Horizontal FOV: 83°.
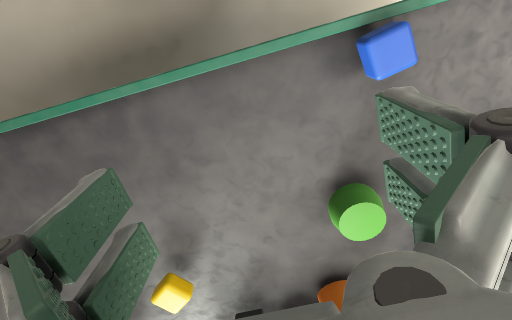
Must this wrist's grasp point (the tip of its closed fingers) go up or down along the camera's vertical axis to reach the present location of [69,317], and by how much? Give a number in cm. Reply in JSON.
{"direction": "down", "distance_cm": 3.0}

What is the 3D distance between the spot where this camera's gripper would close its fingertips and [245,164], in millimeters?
347

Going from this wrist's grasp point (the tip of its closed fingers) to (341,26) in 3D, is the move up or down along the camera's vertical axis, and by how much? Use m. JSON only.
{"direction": "up", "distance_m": 0.183}

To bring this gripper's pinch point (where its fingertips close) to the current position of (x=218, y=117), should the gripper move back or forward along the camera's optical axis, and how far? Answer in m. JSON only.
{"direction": "forward", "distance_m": 0.314}

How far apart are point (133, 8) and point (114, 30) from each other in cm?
12.3

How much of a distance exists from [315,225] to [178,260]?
0.273 m

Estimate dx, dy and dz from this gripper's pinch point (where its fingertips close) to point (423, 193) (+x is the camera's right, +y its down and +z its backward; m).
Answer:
(0.058, 0.001, 0.031)

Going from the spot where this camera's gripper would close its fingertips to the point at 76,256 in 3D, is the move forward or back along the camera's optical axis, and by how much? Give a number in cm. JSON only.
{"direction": "back", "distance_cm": 3.4}

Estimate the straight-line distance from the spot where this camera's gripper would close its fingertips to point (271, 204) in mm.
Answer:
386

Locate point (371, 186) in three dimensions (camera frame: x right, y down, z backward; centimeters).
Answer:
(19.8, 4.5, -49.3)

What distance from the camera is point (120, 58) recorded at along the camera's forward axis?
1.240 m

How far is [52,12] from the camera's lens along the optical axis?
3.829ft

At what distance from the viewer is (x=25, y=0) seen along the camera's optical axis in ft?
3.772

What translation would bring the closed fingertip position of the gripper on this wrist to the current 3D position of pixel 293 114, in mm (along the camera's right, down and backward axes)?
(58, -80, -312)

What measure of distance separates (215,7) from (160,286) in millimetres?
1058

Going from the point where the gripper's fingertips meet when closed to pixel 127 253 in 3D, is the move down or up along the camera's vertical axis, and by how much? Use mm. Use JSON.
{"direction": "down", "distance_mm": 29}

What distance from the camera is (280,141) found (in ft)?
1.505

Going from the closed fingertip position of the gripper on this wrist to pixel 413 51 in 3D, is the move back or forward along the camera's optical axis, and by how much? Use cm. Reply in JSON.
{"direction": "forward", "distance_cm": 21.4}

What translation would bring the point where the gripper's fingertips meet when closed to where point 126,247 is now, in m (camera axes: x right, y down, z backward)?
(-0.053, 0.026, 0.008)

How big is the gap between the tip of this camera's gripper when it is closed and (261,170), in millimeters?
352
